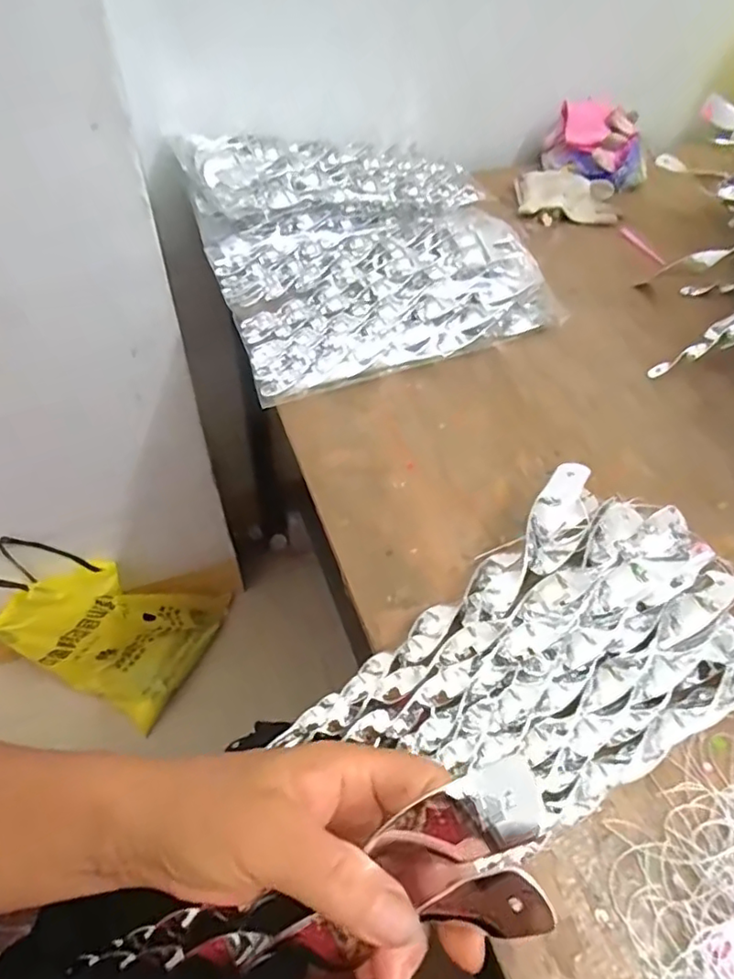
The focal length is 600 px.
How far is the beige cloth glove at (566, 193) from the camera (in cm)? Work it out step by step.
Edge pixels: (514, 191), (615, 207)
Real size ≈ 12.7 cm
Size in pixels = √((615 - 514)² + (207 - 191)²) = 102 px
Distance from the camera = focal length × real size / size in pixels = 600 × 12.7 / 102 = 74.7 cm
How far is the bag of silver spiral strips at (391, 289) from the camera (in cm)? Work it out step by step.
Edge pixels: (231, 319), (518, 233)
Real size ≈ 30.2 cm
Size in pixels = √((518 - 231)² + (319 - 233)²) = 300 px
Distance from the camera = focal length × real size / size in pixels = 600 × 30.2 / 300 = 60.4 cm
